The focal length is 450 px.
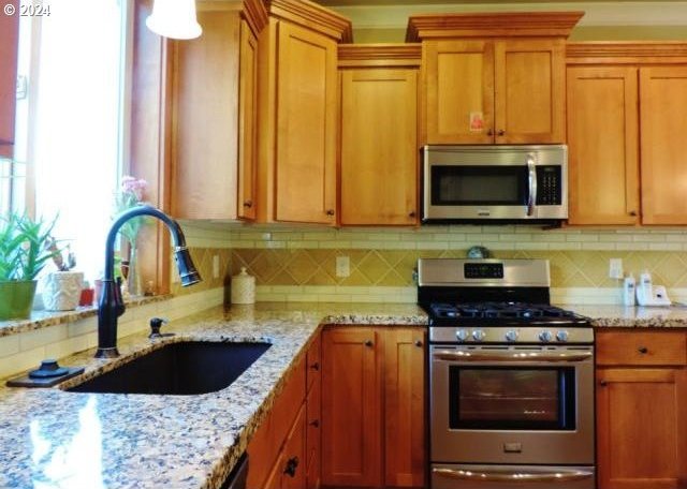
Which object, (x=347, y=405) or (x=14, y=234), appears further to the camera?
(x=347, y=405)

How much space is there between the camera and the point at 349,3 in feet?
9.15

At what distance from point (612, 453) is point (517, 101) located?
1.80m

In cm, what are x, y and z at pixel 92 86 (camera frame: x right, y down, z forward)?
(-97, -62, 174)

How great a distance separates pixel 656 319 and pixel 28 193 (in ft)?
8.48

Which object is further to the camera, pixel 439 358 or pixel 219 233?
pixel 219 233

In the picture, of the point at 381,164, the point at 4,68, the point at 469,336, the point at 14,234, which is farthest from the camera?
the point at 381,164

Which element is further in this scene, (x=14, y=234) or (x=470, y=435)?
(x=470, y=435)

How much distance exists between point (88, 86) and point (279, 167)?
2.81 feet

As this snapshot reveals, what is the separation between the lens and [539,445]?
2.08 m

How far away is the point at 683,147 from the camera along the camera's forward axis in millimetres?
2412

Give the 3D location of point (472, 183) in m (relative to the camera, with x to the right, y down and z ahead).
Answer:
(0.69, -0.32, 2.39)

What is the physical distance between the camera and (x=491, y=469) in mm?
2084

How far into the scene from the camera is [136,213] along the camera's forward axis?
125 centimetres

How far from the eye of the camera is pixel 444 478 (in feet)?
6.91

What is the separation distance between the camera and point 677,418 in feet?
6.86

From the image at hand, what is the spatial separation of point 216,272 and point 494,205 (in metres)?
1.56

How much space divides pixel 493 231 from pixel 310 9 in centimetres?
161

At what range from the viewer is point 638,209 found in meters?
2.43

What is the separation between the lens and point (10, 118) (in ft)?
2.35

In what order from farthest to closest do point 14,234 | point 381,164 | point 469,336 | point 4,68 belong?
point 381,164 > point 469,336 > point 14,234 > point 4,68

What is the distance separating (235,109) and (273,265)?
108 centimetres

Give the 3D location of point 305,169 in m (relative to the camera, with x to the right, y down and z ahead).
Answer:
(-0.19, -0.38, 2.28)
